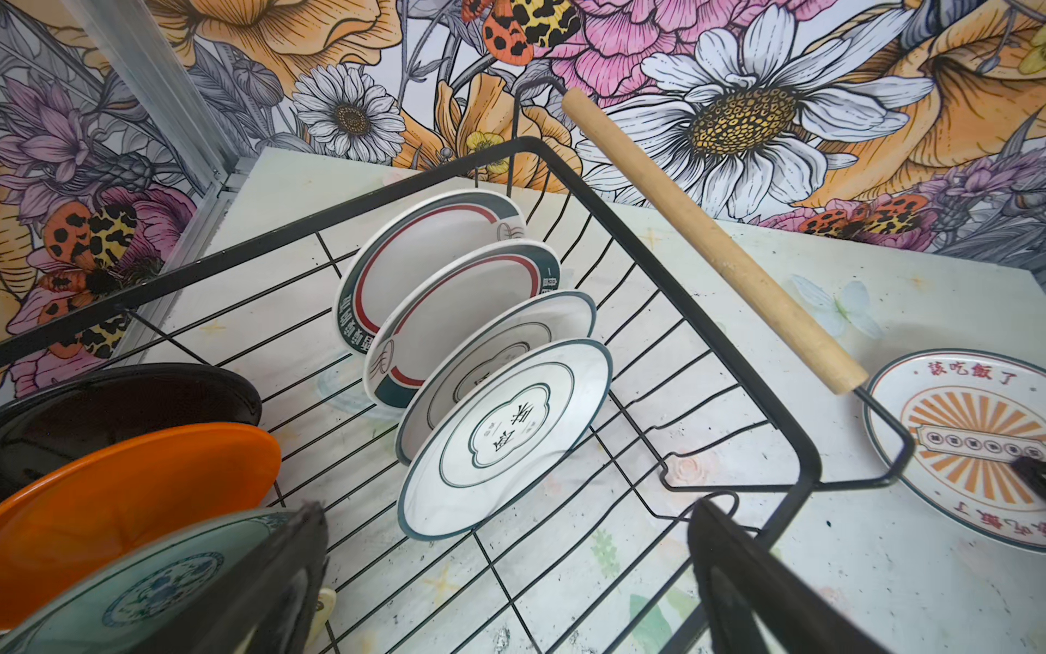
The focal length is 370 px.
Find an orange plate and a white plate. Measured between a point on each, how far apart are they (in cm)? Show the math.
Orange plate: pixel (176, 478), depth ≈ 25.8 cm
White plate: pixel (517, 423), depth ≈ 27.2 cm
Gap across the image ≈ 24.2 cm
Depth gap = 27.2 - 25.8 = 1.4 cm
Distance = sqrt(gap across the image^2 + depth gap^2) = sqrt(24.2^2 + 1.4^2) = 24.2 cm
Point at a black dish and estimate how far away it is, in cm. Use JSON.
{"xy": [114, 405], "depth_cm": 23.0}
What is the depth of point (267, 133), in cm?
47.2
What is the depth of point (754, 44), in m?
0.346
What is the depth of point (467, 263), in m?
0.238
